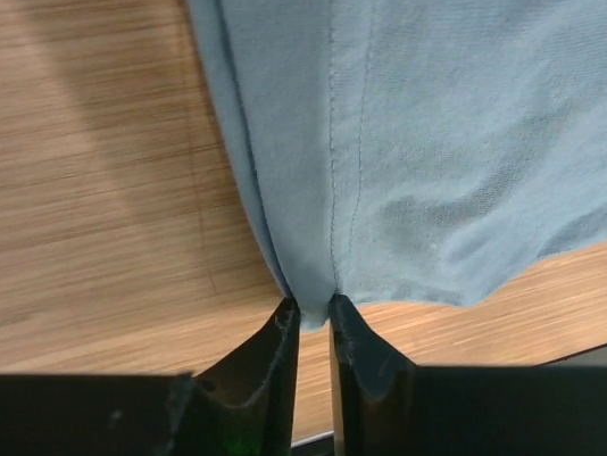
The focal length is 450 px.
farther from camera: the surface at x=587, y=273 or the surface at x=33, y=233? the surface at x=587, y=273
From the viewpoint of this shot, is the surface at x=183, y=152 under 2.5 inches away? no
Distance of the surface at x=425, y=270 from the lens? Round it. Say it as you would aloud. six inches
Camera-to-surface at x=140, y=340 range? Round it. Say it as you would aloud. six inches
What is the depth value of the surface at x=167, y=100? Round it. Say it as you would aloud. three inches
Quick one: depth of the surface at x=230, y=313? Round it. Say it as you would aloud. six inches
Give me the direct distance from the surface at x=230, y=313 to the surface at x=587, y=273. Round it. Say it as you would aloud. seven inches
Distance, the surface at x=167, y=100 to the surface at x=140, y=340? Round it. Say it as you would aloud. four inches
